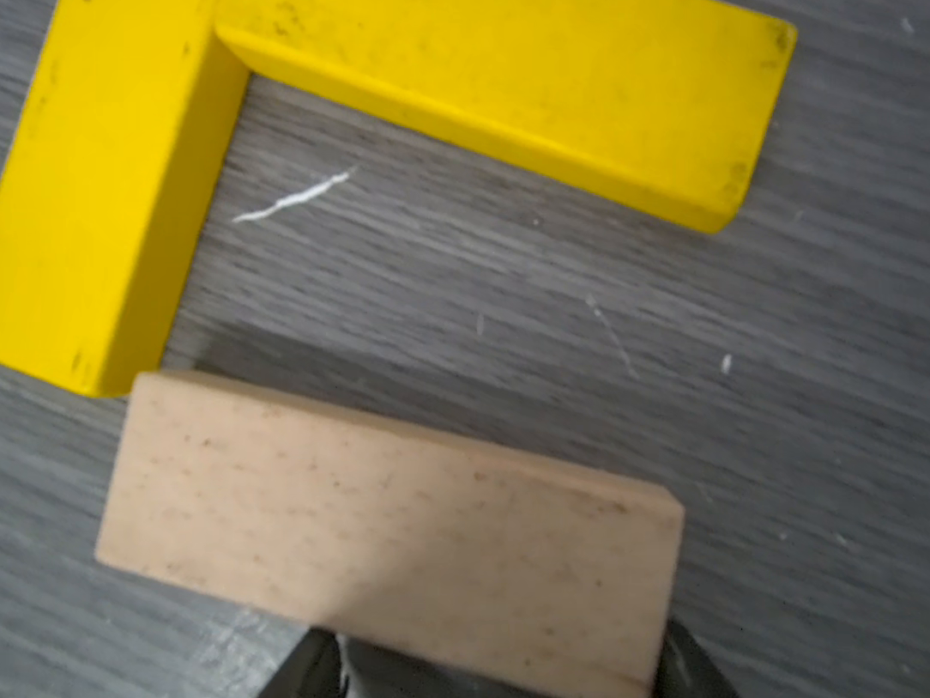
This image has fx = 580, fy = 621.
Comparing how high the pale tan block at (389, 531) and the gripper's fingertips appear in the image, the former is higher.
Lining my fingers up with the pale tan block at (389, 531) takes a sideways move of 0.7 inches to the left.
